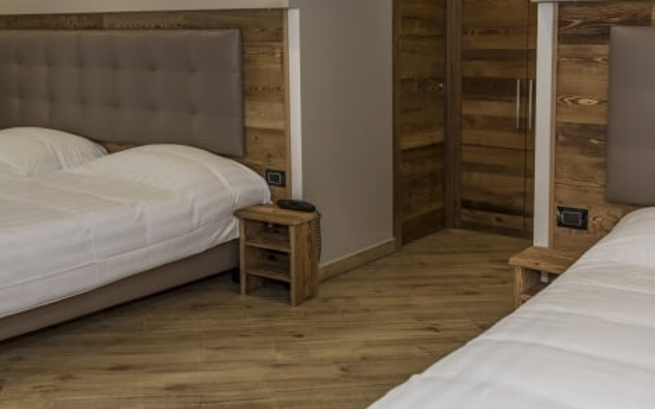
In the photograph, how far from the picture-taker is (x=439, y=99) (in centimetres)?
566

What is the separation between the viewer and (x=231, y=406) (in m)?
3.14

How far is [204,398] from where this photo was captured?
3212mm

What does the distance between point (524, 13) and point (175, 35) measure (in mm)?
2151

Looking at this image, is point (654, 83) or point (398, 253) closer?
point (654, 83)

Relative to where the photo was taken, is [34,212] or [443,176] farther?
[443,176]

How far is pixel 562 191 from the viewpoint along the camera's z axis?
3619 mm

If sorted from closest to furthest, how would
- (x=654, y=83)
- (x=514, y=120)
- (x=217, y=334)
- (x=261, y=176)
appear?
(x=654, y=83) < (x=217, y=334) < (x=261, y=176) < (x=514, y=120)

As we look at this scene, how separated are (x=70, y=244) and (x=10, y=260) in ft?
0.94

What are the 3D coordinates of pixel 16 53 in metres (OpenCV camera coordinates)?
(-1.95, -0.94, 5.55)

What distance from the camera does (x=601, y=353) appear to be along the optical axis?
2.06m

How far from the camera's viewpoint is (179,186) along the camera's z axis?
14.0 feet

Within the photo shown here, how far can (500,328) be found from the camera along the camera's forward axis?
89.1 inches

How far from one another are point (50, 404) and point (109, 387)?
0.24 metres

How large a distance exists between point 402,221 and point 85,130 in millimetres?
1962

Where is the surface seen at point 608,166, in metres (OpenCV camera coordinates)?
(1.06, -0.14, 3.45)

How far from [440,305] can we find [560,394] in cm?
250

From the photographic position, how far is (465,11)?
570 cm

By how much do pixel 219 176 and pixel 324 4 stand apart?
101 centimetres

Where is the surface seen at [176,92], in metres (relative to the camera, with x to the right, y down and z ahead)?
(-0.81, -0.60, 4.79)

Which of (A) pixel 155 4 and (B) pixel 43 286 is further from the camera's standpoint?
(A) pixel 155 4

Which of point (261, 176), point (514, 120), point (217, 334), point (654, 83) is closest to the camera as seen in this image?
point (654, 83)

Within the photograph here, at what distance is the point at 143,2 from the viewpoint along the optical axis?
15.8ft
